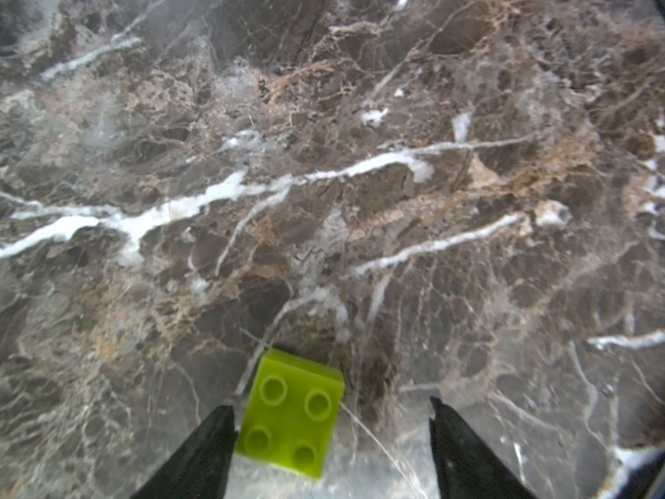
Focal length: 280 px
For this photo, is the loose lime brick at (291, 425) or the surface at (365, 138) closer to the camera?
loose lime brick at (291, 425)

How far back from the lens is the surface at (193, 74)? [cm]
13.5

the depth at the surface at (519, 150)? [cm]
13.8

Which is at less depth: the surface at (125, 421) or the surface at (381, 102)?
surface at (125, 421)

